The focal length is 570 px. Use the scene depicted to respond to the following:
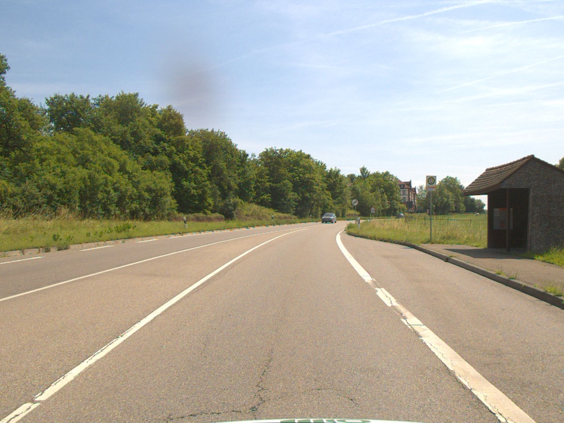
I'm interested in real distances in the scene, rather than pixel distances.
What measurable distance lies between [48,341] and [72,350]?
755mm

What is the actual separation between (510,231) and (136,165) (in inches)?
1329

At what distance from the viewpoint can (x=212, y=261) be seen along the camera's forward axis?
18.2m

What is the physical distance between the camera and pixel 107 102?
61.4m

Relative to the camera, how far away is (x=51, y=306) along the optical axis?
9354 mm

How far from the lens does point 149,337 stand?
712 centimetres

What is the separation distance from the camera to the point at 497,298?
10.4 m

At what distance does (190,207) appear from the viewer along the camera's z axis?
6154 cm

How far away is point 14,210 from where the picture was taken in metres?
32.7

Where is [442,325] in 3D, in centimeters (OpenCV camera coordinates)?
(224, 152, 790)

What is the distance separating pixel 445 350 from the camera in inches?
258

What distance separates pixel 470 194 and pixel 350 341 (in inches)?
661

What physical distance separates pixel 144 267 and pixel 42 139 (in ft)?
95.0

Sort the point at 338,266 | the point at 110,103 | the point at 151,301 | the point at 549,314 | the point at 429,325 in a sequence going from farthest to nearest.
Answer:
the point at 110,103
the point at 338,266
the point at 151,301
the point at 549,314
the point at 429,325

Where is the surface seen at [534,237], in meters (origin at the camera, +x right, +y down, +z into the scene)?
(8.25, 0.80, 18.37)

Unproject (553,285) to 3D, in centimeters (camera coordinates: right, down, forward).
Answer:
(482, 125, 1001)

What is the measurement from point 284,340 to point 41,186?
32.4 m

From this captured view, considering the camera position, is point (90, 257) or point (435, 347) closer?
point (435, 347)

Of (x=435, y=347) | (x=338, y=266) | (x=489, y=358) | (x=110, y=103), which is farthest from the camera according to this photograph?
(x=110, y=103)

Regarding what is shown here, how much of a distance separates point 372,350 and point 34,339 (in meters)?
4.10

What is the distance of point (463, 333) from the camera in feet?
24.2

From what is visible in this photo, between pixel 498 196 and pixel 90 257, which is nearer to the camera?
pixel 90 257

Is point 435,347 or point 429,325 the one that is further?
point 429,325
